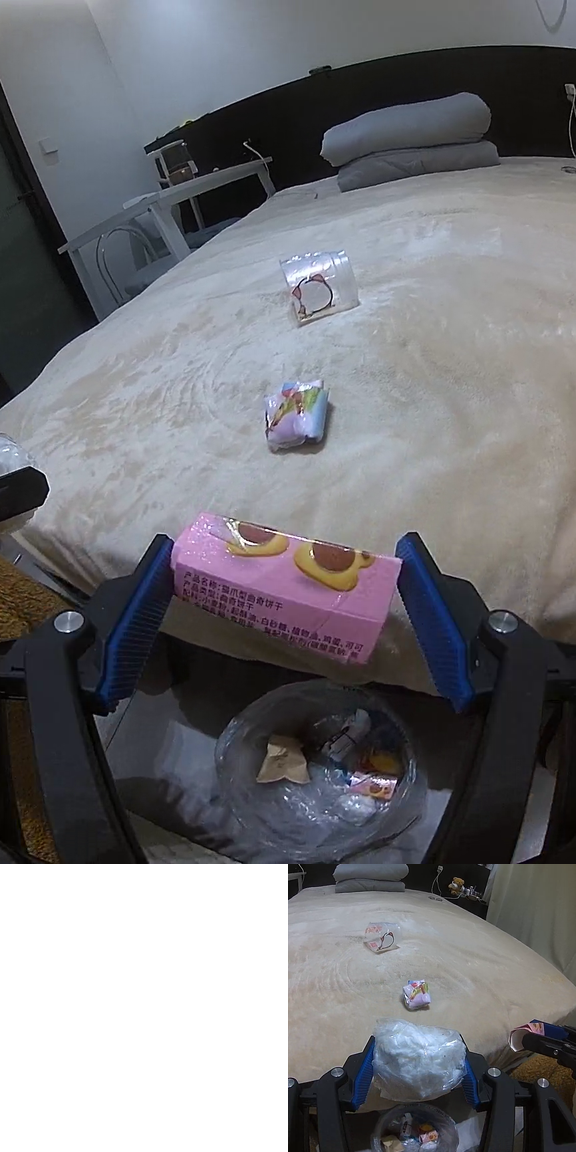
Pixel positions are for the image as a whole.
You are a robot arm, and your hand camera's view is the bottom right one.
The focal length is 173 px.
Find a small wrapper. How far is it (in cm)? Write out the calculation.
Location: (417, 997)
Edge pixels: (412, 980), (419, 1008)
Apparent span = √((419 − 412)² + (1008 − 980)²) = 29 px
Actual span ≈ 5.1 cm
Distance = focal length × actual span / apparent span = 173 × 5.1 / 29 = 30.4 cm
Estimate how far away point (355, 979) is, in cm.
32.1
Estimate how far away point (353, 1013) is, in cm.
26.6
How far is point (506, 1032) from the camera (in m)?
0.307
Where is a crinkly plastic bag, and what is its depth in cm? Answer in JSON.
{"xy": [419, 1059], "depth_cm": 7.8}
